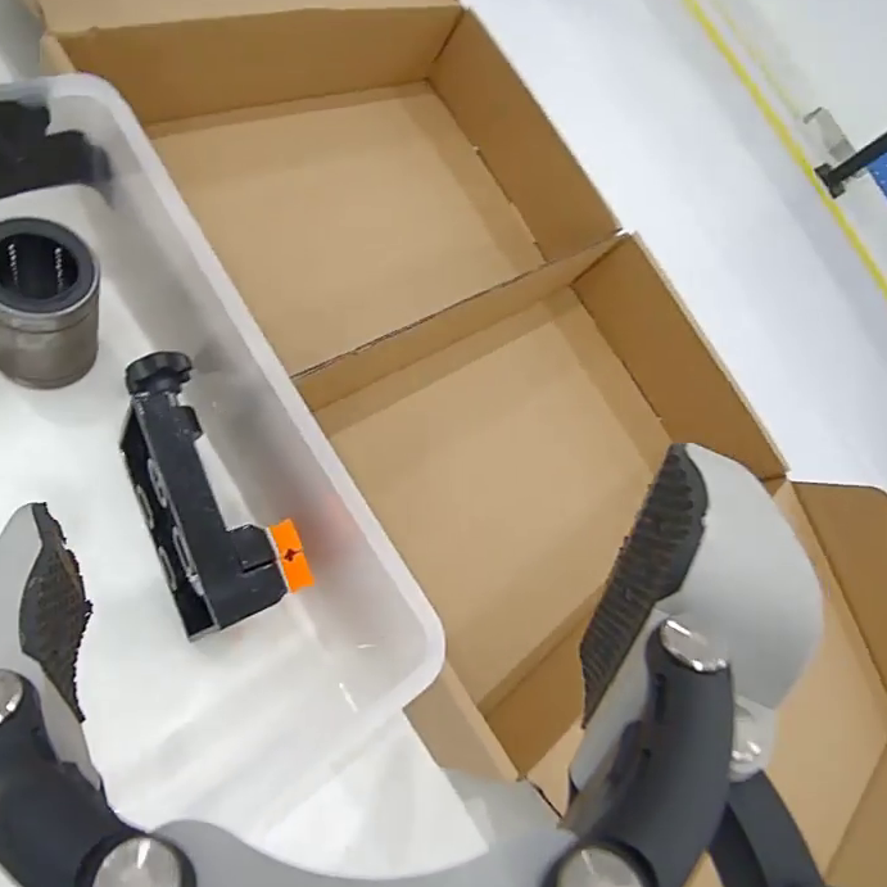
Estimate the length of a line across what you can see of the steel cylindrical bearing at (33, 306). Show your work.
Physical size ≈ 7.7 cm
Edge pixels: (33, 217), (33, 385)
Size in pixels = 385 - 217 = 168 px
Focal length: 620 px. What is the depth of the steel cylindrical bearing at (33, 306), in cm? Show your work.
Distance = focal length · physical size / size in pixels = 620 · 7.7 / 168 = 28.4 cm
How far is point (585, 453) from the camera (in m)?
0.445
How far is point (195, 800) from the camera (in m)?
0.280
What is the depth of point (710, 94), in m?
2.004
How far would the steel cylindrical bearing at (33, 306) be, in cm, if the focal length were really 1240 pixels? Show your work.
Distance = focal length · physical size / size in pixels = 1240 · 7.7 / 168 = 56.8 cm
